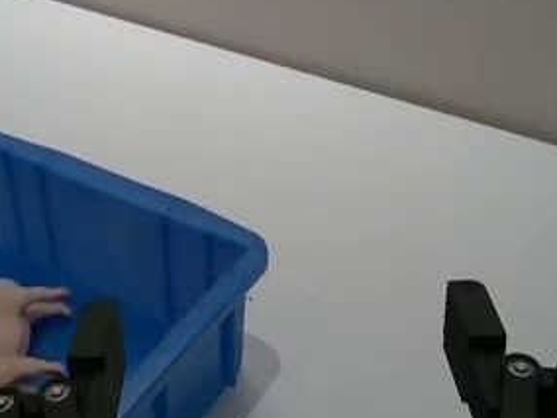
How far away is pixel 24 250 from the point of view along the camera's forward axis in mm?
415

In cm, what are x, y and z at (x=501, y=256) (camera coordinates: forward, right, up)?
(44.2, 12.5, -2.5)

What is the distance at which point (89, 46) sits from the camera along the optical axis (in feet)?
2.04

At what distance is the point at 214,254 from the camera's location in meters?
0.34

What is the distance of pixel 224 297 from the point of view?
0.31 metres

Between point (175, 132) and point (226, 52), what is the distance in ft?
0.40

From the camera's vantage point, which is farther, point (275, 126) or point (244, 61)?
point (244, 61)

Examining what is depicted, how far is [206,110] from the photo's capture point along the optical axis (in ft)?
1.81

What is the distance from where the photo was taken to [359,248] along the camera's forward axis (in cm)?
44.4

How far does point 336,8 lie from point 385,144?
0.382 feet

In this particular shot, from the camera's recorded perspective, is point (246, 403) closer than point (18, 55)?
Yes

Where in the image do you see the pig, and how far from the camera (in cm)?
(0, 320), 34.7 cm

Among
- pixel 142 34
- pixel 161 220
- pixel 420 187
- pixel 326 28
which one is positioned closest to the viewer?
pixel 161 220

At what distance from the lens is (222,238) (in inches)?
13.21

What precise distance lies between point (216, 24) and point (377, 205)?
241 millimetres

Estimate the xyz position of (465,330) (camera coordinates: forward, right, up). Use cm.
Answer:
(16.4, 3.8, -2.5)

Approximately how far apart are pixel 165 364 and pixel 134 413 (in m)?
0.02

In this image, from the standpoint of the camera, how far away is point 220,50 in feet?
2.05
